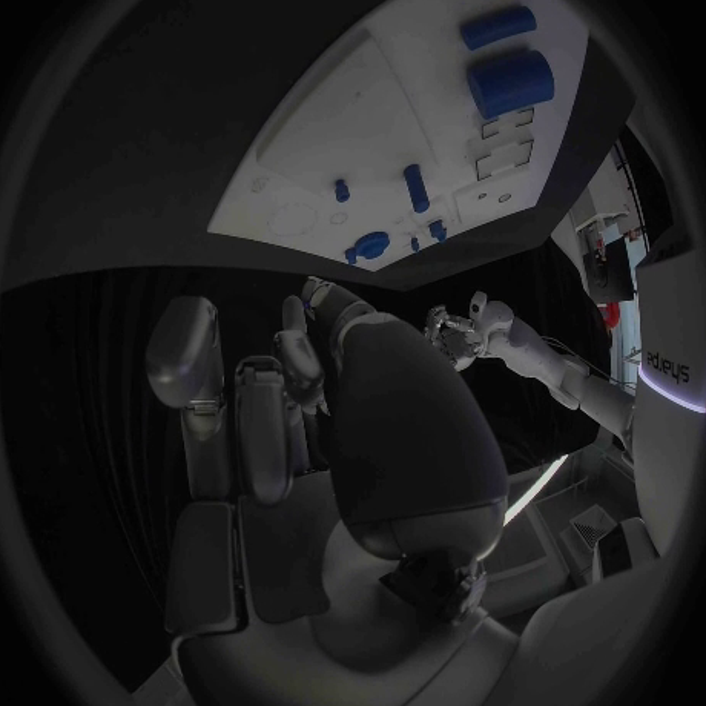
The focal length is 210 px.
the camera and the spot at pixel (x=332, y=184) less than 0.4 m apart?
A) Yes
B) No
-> A
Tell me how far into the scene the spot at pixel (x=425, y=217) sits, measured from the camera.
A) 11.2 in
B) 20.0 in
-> A
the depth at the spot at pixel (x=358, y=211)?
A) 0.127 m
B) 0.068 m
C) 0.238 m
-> C
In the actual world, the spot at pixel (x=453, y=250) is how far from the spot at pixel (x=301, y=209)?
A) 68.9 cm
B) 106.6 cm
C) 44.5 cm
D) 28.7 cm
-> C
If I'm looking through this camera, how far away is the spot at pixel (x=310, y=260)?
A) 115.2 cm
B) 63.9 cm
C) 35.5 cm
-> C
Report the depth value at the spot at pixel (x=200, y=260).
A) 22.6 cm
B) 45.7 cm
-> A
